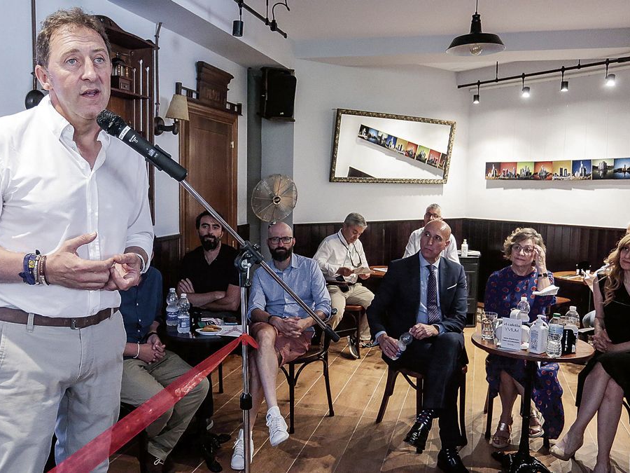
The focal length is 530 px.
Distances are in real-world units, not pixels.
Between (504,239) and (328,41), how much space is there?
3.51 meters

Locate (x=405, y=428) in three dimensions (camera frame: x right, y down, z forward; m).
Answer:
(0.60, 1.28, 3.57)

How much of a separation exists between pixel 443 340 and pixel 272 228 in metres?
1.44

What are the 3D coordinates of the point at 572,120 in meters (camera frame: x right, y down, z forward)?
(3.19, -1.43, 6.63)

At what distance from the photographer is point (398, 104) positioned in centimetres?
706

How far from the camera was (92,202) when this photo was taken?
134 centimetres

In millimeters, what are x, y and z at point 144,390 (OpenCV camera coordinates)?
(-903, 815, 2823)

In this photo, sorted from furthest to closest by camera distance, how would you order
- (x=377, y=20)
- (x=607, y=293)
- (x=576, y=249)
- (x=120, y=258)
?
(x=576, y=249)
(x=377, y=20)
(x=607, y=293)
(x=120, y=258)

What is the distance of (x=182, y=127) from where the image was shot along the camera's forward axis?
4685 mm

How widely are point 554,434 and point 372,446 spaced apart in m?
1.12

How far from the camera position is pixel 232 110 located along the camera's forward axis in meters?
5.59

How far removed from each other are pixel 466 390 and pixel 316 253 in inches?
88.4

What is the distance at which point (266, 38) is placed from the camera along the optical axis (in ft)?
17.8

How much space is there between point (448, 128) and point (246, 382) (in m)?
6.25

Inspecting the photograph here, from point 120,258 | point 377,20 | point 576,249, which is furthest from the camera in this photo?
point 576,249

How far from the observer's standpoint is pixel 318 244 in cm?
647

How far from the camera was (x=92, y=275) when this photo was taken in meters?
1.21

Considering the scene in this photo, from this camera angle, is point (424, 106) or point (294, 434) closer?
point (294, 434)

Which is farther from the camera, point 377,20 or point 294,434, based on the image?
point 377,20

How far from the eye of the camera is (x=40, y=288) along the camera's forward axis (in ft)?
4.16

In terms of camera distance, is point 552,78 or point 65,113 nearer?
point 65,113

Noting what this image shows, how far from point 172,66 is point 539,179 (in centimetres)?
487

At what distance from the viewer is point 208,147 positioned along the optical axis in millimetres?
5151
